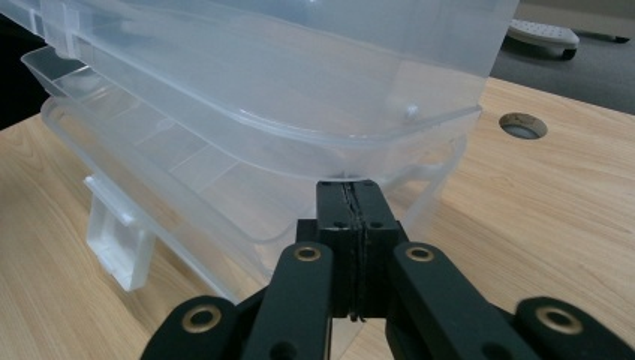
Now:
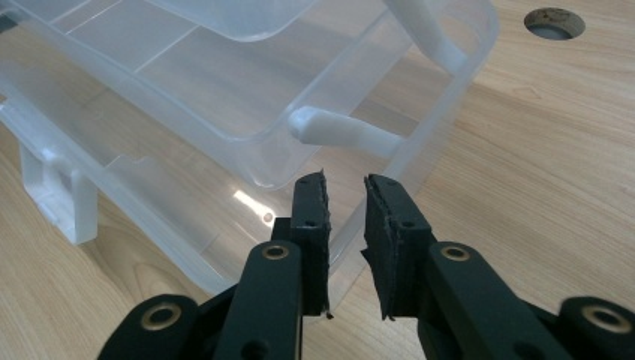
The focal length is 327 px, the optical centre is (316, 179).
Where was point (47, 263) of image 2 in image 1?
[89, 303]
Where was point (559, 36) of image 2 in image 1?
[528, 134]
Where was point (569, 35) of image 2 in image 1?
[536, 134]
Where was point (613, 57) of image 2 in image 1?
[569, 156]
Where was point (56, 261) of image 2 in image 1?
[97, 302]
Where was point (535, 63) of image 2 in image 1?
[508, 157]
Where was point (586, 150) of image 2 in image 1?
[550, 231]
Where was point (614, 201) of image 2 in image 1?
[574, 276]
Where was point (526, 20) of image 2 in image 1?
[501, 121]
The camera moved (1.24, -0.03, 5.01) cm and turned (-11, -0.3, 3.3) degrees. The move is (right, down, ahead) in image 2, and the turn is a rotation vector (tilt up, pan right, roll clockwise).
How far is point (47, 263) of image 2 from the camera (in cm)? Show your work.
Match in image 1: (89, 303)
Lens distortion: small
Corrected for the turn = (89, 303) rotated by (11, 0.3, -3.3) degrees = (109, 247)
Disparity in x = 109 − 47 = 62 px
Pixels from centre = 109 − 316 = -207 px
Depth = (focal length × move right − pixels from centre × move ahead) / disparity = (327 × 1.24 − (-207) × 5.01) / 62 = (405.48 − (-1037.07)) / 62 = 1442.55 / 62 = 23.3 cm
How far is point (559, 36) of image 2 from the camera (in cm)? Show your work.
Match in image 1: (528, 134)
Lens distortion: small
Corrected for the turn = (528, 134) rotated by (11, 0.3, -3.3) degrees = (536, 54)
Disparity in x = 536 − 559 = -23 px
Pixels from centre = 536 − 316 = 220 px
Depth = (focal length × move right − pixels from centre × move ahead) / disparity = (327 × 1.24 − 220 × 5.01) / (-23) = (405.48 − 1102.2) / (-23) = -696.72 / (-23) = 30.3 cm
